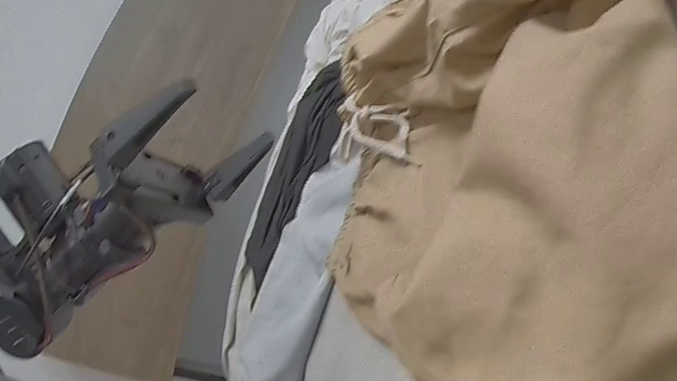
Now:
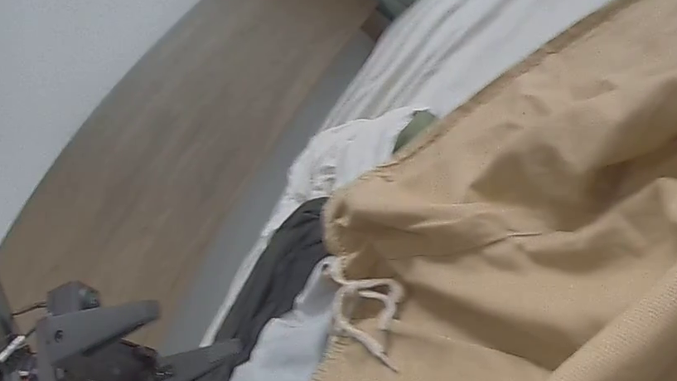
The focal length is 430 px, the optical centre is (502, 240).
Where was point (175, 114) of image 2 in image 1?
[182, 25]
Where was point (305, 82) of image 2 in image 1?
out of view
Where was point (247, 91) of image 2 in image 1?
out of view
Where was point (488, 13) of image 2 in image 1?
out of view
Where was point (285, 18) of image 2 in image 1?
out of view
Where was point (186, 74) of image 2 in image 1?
out of view
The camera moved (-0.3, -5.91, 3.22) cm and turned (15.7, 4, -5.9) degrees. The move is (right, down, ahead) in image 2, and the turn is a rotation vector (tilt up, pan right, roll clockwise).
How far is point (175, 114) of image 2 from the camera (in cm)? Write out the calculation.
Same point in image 1: (182, 25)
Lens distortion: too large to triangulate
Estimated depth ≈ 82.3 cm
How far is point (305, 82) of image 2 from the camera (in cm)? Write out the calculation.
Same point in image 1: out of view, so can't triangulate
Estimated depth ≈ 106.4 cm
